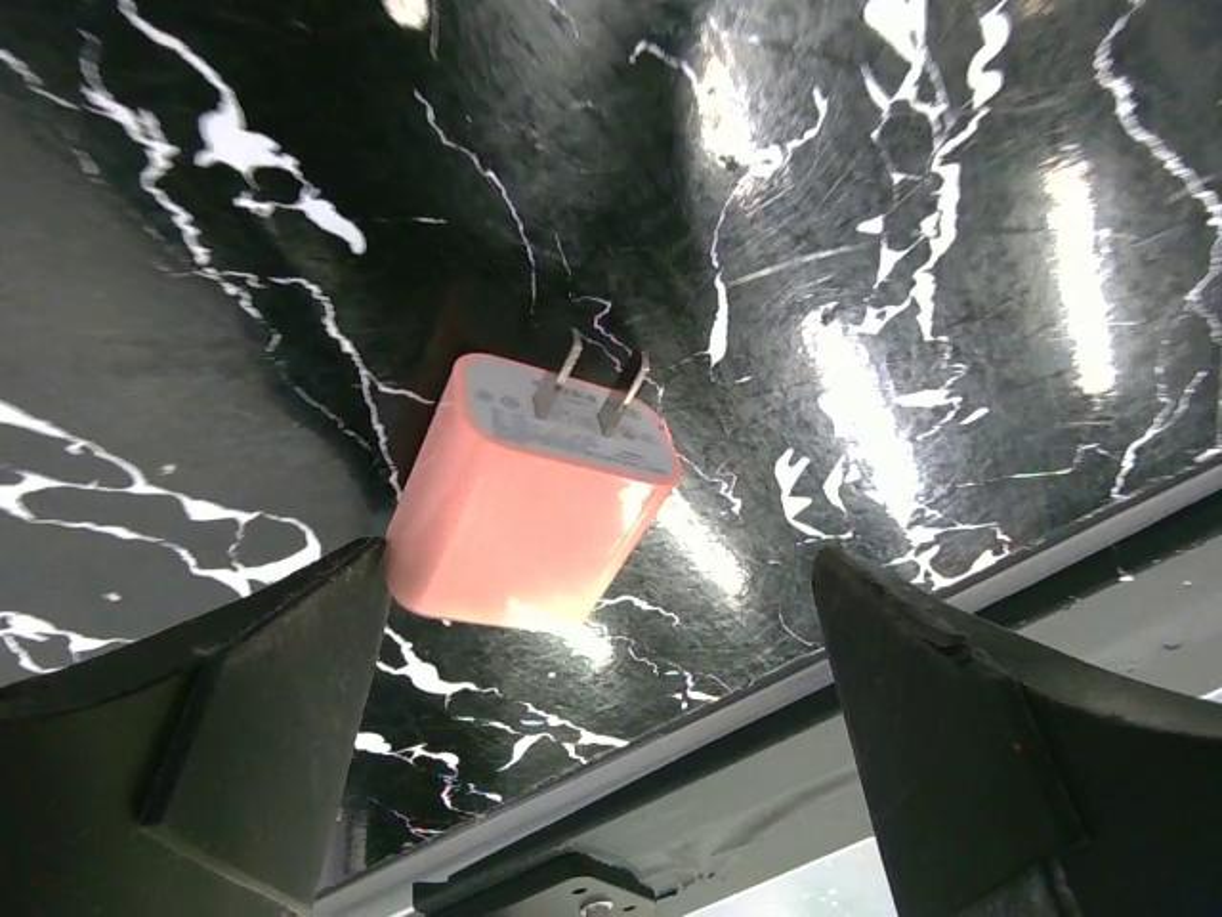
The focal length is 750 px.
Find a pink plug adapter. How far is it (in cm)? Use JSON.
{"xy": [533, 501], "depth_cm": 12.4}
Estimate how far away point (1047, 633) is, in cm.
24.6
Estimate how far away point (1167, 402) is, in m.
0.182
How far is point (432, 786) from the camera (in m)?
0.235
